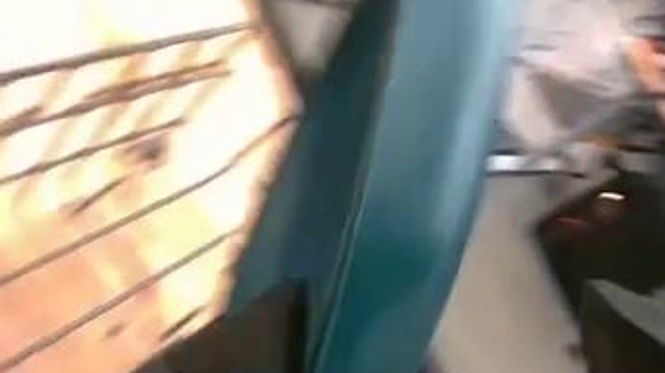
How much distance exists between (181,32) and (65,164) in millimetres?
199

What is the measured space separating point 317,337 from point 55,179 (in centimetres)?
38.3

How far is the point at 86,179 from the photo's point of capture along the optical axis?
0.451 metres

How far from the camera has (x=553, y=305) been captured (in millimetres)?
2466

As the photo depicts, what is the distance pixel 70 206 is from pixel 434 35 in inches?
15.23

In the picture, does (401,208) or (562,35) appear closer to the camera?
(401,208)

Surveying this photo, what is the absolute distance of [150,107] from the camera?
20.57 inches

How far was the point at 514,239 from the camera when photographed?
98.54 inches

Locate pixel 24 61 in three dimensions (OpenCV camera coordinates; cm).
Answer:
(-21.7, -8.9, 46.5)

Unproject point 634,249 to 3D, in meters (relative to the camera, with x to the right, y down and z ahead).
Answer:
(1.165, 0.243, 2.319)

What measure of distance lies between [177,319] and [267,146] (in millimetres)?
202

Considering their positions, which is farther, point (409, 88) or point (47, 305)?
point (47, 305)

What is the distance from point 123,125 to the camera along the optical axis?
0.496 metres

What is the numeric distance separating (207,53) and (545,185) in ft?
8.713

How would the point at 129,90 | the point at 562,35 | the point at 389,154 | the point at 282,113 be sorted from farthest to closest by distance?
the point at 562,35, the point at 282,113, the point at 129,90, the point at 389,154

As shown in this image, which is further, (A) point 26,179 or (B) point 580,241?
(B) point 580,241

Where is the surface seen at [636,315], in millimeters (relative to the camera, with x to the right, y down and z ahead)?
(43, 18, 85)

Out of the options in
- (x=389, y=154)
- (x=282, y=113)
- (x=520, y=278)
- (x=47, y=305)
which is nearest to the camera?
(x=389, y=154)

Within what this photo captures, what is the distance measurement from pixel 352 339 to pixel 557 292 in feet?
8.510

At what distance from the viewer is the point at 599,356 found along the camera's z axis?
0.094 meters

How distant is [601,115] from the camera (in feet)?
8.477

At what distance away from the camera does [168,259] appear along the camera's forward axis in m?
0.463

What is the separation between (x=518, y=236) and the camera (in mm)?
2548
